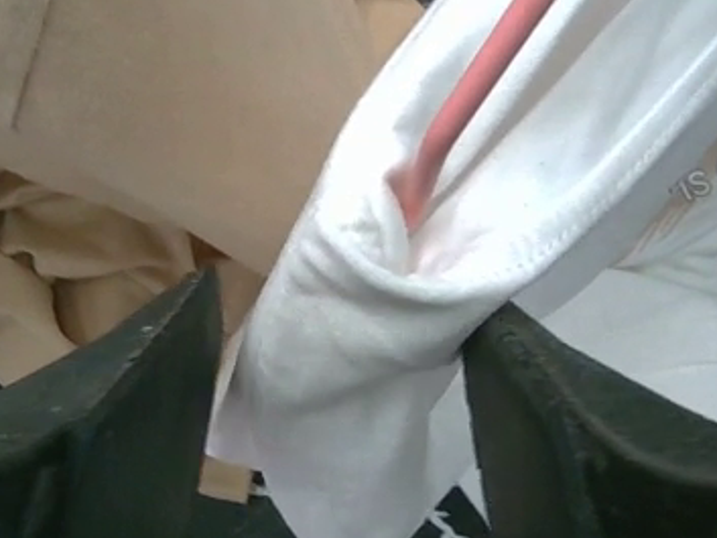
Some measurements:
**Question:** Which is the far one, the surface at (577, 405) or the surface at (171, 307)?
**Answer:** The surface at (171, 307).

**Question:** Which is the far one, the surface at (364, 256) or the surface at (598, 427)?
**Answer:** The surface at (364, 256).

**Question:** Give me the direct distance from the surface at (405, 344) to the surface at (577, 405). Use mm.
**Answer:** 44 mm.

